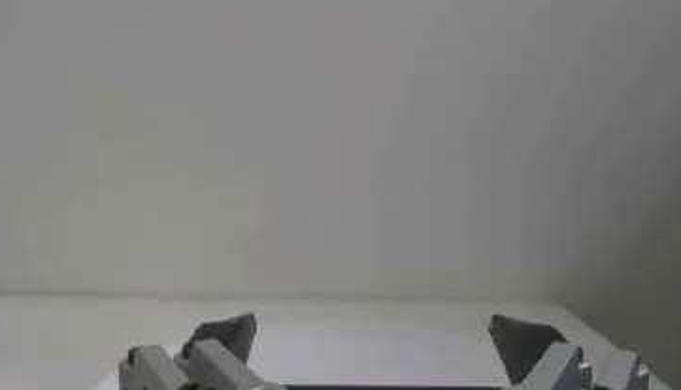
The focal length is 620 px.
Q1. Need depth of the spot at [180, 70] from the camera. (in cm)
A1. 64.2

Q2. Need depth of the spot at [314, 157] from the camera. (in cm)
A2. 66.4

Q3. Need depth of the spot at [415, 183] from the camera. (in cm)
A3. 67.5

